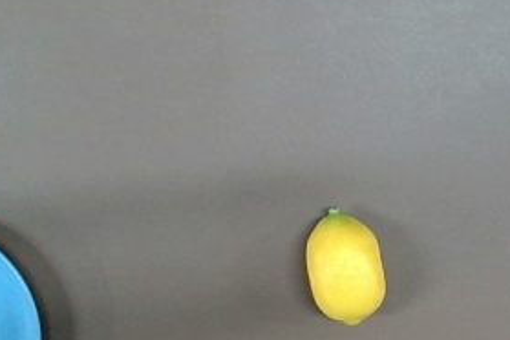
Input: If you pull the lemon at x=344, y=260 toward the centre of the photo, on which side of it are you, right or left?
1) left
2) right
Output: 1
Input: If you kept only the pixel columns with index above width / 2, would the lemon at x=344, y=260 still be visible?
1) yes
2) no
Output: 1
